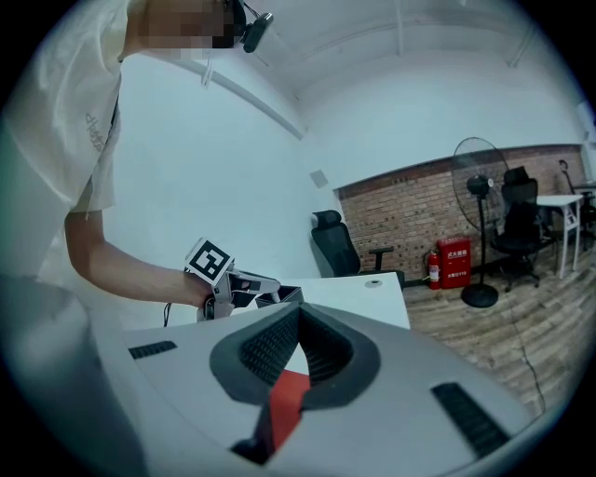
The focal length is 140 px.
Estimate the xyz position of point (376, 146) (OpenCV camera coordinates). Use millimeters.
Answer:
(859, -1007, 1273)

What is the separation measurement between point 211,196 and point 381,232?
1.67 m

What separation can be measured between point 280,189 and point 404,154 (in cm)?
136.8

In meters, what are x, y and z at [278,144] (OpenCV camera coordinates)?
(-0.172, -0.815, 1.092)

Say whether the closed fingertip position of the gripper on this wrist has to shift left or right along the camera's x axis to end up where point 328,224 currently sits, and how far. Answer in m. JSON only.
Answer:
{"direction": "right", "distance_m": 0.278}

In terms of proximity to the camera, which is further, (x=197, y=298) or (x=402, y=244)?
(x=402, y=244)

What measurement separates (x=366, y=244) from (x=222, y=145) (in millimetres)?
1695

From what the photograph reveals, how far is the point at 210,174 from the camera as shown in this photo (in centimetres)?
53.9

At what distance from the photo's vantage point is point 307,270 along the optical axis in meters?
1.06

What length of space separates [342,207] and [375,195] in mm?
431

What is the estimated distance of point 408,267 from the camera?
1.41 m

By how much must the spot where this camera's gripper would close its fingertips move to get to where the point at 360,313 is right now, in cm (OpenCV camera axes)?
(17.4, 14.9, 22.7)

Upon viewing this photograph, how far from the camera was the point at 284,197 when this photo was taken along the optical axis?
1.00 metres

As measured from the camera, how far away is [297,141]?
4.777ft

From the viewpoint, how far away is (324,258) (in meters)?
1.37

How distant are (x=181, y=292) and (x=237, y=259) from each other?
1.324 ft

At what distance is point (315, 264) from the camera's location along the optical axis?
3.909 feet

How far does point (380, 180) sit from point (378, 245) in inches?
30.30

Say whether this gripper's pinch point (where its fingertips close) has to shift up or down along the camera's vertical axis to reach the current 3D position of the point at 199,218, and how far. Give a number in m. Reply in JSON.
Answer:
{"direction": "up", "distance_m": 0.129}

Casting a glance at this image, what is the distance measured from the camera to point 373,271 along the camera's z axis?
1201 millimetres

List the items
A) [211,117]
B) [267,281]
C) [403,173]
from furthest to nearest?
[403,173] → [211,117] → [267,281]

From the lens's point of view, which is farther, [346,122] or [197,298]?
[346,122]

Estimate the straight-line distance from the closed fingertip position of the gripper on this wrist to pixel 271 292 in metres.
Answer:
0.20

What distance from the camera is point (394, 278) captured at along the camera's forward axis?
45.7 cm

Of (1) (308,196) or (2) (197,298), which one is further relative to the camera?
(1) (308,196)

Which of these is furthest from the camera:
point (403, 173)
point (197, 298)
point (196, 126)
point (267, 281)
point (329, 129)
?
point (329, 129)

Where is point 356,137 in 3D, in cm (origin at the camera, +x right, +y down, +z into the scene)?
(66.4, -116.2, 135.4)
